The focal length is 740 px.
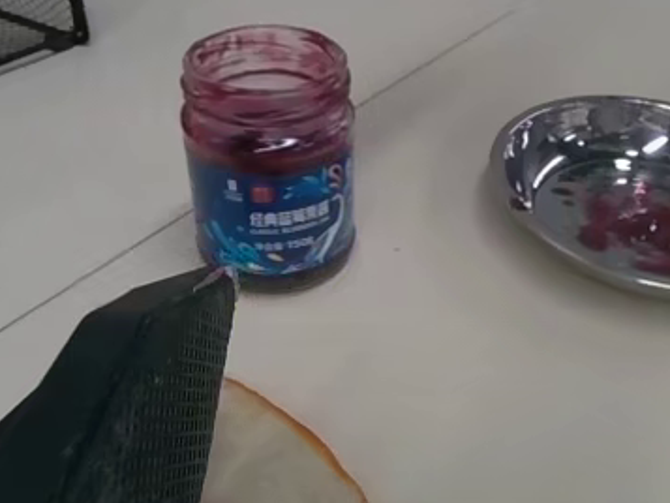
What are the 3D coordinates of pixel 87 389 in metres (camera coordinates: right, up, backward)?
(-0.021, -0.012, -0.068)

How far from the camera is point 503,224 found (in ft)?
0.989

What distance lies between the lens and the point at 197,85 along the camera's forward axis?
231 millimetres

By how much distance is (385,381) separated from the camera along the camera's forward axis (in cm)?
23.6

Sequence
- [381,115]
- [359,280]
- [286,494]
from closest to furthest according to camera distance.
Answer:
[286,494], [359,280], [381,115]

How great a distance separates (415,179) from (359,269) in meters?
0.067

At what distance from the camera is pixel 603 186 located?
12.53 inches

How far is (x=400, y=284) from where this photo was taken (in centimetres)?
27.3

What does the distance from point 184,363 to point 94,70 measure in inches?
14.07

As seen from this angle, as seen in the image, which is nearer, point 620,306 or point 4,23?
point 620,306

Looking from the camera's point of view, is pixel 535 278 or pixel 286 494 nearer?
pixel 286 494

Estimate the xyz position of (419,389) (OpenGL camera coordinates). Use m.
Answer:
(0.027, -0.043, -0.234)

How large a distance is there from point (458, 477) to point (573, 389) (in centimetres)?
5.2

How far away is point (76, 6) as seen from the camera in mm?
418

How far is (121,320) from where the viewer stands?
7.8 cm

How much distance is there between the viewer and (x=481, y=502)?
202 millimetres

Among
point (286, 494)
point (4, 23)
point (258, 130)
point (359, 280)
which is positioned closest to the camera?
point (286, 494)

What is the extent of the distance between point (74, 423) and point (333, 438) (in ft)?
0.524

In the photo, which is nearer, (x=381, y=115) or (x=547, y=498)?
(x=547, y=498)

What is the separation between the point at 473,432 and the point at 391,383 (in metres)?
0.030

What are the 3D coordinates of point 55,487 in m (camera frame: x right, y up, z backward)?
(-0.021, -0.018, -0.060)

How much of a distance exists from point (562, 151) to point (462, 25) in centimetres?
17.8

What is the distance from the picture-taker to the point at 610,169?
1.068 ft
